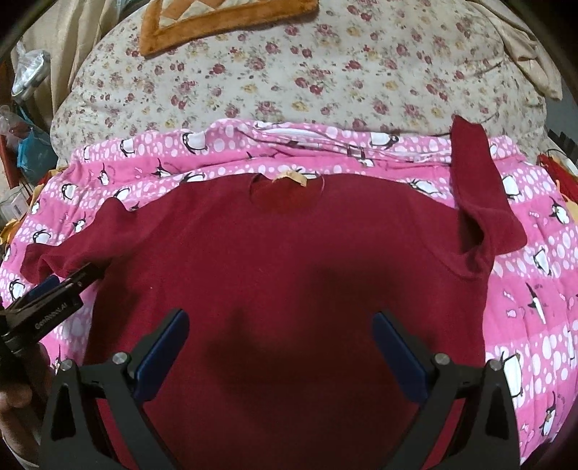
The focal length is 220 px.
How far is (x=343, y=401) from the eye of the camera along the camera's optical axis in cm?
11.2

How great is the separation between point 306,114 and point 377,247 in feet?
0.83

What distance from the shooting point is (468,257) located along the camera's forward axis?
151 millimetres

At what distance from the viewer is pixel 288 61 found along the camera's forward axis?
1.009ft

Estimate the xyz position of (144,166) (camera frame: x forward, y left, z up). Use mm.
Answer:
(381, 283, 170)

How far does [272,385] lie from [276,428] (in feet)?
0.10

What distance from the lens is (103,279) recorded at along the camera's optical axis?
0.19m

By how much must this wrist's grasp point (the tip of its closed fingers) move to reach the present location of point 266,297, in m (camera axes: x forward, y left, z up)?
(0.043, 0.011, -0.003)

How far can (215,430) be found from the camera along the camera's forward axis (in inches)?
4.20

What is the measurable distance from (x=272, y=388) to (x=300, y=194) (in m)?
0.22

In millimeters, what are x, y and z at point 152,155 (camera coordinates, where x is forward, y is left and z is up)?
(365, 255, 185)

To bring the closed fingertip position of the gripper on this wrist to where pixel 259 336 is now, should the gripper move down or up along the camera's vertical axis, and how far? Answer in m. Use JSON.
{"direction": "down", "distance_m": 0.028}

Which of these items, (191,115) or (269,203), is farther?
(191,115)

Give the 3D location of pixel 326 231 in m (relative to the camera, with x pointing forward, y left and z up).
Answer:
(0.213, -0.047, 0.015)

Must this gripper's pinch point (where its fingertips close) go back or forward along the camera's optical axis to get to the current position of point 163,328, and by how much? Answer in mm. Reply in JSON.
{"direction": "back", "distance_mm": 41}

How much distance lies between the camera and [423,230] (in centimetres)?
19.3

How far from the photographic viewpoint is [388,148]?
0.994 feet

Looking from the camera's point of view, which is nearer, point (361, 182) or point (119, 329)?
point (119, 329)

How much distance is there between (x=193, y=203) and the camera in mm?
274

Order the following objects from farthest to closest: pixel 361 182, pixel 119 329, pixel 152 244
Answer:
1. pixel 361 182
2. pixel 152 244
3. pixel 119 329

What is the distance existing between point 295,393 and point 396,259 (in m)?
0.14

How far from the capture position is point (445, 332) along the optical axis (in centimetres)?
12.2

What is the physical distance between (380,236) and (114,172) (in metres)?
0.55

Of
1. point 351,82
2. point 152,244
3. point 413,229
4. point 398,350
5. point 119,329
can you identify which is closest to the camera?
point 398,350

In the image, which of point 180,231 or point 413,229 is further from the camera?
point 180,231

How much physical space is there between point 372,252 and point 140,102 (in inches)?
22.32

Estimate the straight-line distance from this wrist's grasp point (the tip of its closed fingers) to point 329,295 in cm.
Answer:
5.3
